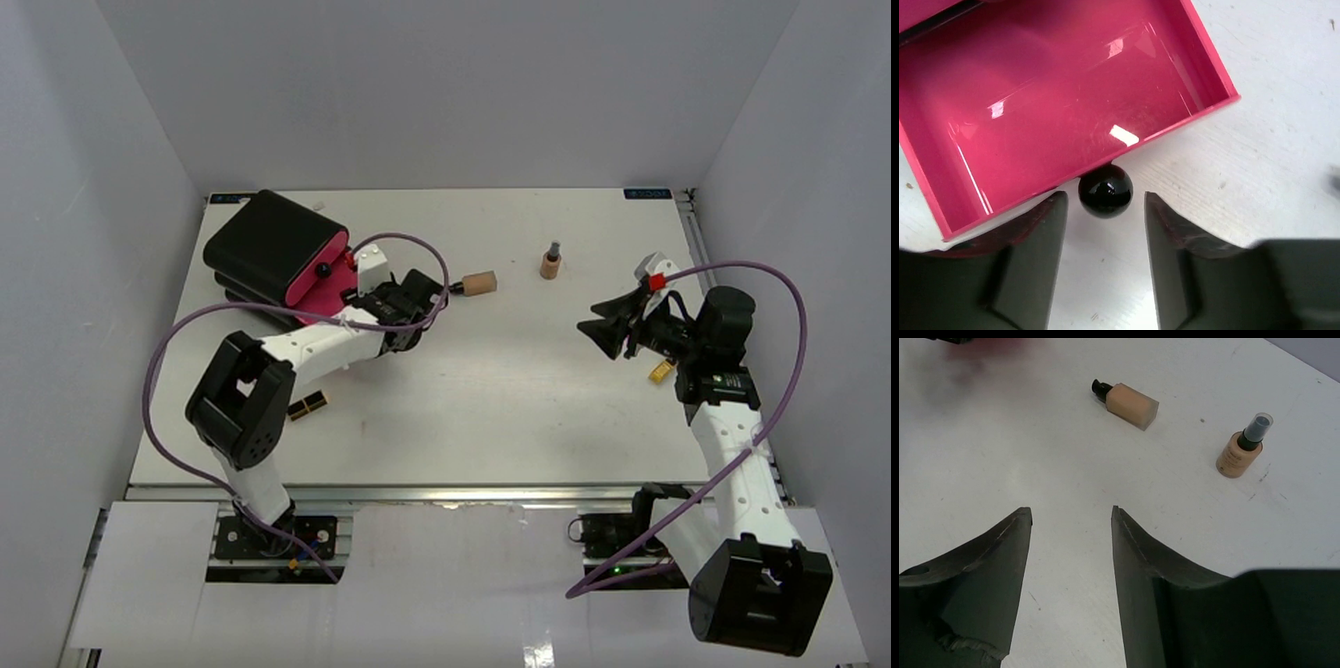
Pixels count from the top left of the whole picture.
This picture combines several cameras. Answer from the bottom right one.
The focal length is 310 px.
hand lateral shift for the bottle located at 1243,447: Right: 7.4 inches
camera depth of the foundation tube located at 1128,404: 16.8 inches
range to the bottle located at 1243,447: 14.1 inches
